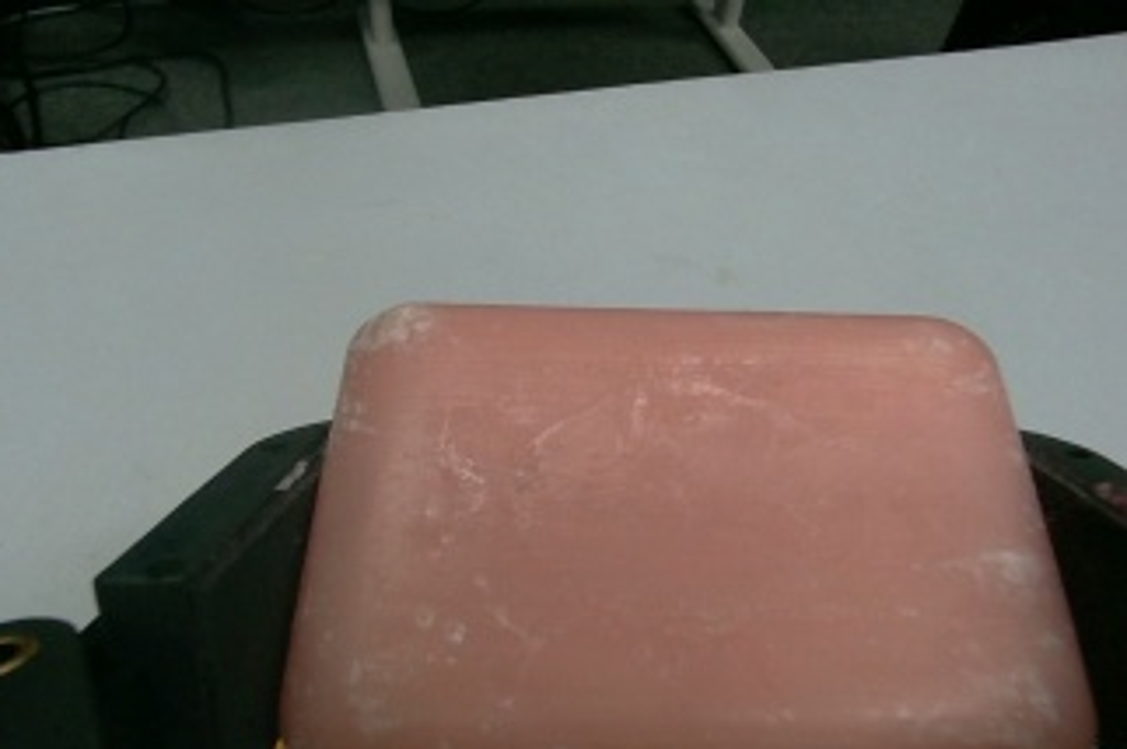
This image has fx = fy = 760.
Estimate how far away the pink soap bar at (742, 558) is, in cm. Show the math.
Real size ≈ 7.3 cm
Edge pixels: (313, 547), (1051, 566)
Size in pixels = √((1051 − 313)² + (566 − 547)²) = 738 px
Distance from the camera = focal length × real size / size in pixels = 760 × 7.3 / 738 = 7.5 cm
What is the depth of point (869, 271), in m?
0.292
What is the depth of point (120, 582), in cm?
6.1
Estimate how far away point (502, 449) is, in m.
0.079
